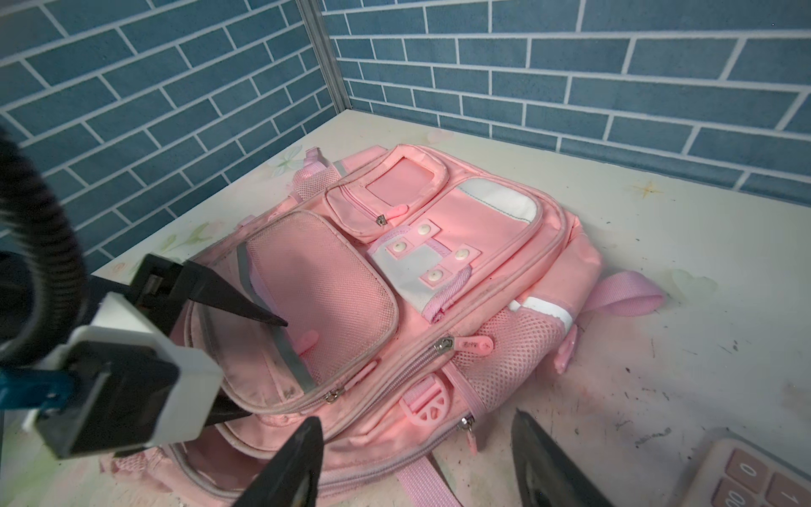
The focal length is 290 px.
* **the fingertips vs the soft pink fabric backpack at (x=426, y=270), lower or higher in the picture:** lower
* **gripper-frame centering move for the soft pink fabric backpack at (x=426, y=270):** right by 0.6 in, down by 1.2 in
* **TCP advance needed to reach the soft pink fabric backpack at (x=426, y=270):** 6.4 in
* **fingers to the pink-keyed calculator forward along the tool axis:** 1.4 in
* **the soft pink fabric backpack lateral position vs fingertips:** right by 0.6 in
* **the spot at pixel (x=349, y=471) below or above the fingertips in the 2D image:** below
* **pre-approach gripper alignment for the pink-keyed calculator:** right by 8.0 in, down by 3.9 in
